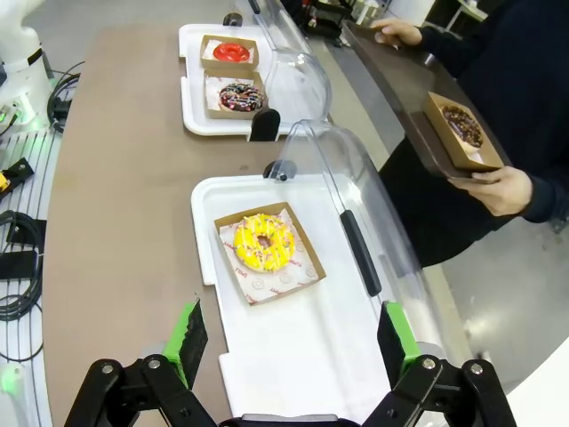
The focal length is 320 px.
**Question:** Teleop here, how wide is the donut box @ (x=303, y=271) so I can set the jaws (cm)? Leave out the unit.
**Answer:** 13.2

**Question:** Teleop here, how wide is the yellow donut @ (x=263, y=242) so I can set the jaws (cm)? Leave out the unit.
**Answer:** 9.1

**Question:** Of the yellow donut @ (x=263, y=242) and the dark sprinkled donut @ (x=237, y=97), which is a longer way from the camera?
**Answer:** dark sprinkled donut

